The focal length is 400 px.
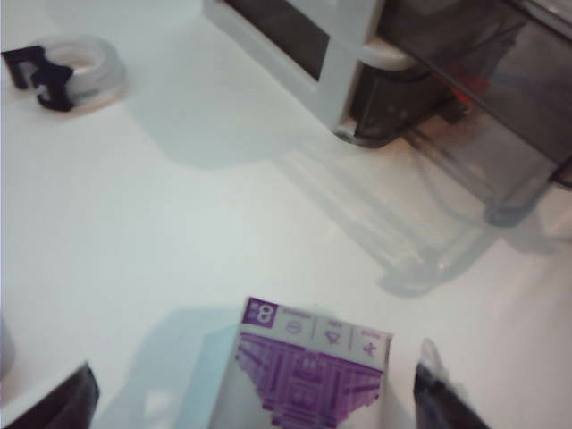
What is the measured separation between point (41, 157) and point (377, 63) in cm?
16.9

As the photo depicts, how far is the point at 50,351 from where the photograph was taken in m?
0.15

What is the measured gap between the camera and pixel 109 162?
8.02 inches

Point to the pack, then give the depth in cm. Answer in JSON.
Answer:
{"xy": [314, 365], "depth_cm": 13.1}

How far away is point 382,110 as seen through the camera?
0.22m

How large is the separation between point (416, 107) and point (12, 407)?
0.778 ft

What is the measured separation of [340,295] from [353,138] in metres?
0.10

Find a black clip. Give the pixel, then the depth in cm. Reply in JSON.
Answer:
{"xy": [55, 83], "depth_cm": 21.2}

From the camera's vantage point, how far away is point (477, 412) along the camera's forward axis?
0.16 metres

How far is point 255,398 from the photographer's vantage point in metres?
0.12

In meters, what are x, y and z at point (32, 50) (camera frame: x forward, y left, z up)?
(0.219, 0.141, 0.089)

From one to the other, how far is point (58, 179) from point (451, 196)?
0.655ft

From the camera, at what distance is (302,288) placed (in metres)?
0.18

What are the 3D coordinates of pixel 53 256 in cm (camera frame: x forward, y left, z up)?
(17.2, 10.1, -1.7)

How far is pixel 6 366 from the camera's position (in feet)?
0.48

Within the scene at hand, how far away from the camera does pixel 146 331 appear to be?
159 millimetres

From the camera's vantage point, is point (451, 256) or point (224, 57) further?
point (224, 57)

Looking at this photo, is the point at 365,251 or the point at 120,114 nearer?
the point at 365,251

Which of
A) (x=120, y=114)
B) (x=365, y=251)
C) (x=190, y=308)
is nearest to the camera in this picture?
(x=190, y=308)
